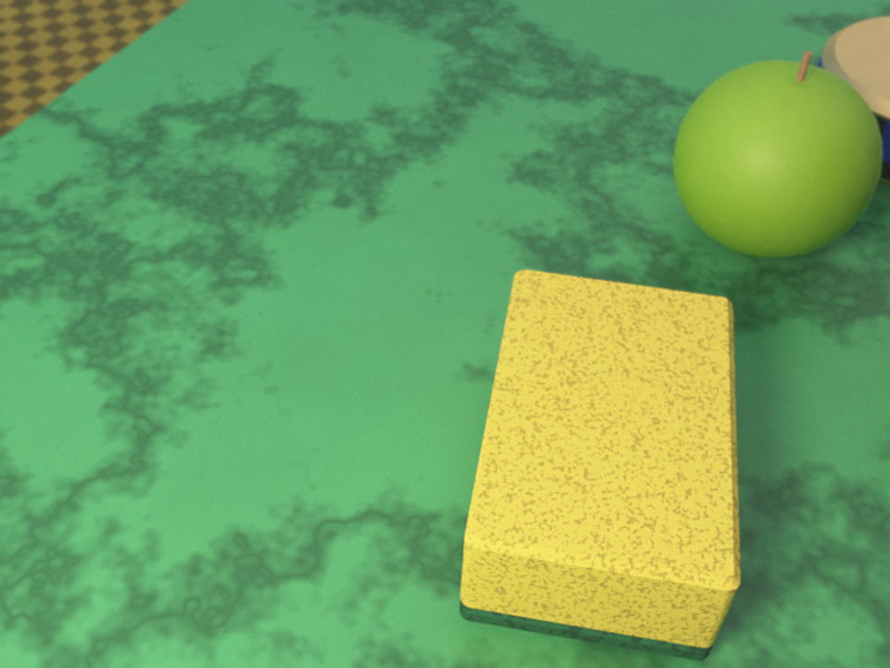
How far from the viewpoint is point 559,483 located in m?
0.264

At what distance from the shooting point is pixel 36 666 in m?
0.266

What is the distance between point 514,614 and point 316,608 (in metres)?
0.054

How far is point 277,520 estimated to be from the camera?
0.982 ft

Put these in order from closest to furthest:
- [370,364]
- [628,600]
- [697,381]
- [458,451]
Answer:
[628,600]
[697,381]
[458,451]
[370,364]

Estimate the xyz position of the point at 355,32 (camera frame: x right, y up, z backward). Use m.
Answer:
(-0.042, 0.142, -0.491)

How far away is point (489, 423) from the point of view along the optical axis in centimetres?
27.9

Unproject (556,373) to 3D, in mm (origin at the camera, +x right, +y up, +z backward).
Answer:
(31, -11, -291)

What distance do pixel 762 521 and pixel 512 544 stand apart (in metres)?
0.093

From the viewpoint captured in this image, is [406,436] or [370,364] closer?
[406,436]

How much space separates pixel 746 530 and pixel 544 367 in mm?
77

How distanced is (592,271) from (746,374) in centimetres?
6.7

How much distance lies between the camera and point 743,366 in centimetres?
34.7

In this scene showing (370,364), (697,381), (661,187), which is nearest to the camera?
(697,381)

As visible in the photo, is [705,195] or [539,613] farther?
[705,195]

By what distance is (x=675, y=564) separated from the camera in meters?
0.249

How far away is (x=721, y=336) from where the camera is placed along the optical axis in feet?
0.995

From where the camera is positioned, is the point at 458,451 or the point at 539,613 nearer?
the point at 539,613

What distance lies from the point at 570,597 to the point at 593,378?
0.202 feet

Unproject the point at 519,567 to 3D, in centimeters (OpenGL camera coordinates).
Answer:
(1.8, -5.7, -25.5)

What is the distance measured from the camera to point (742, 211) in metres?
0.352

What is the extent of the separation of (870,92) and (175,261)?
0.272 metres

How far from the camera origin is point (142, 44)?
0.478 meters
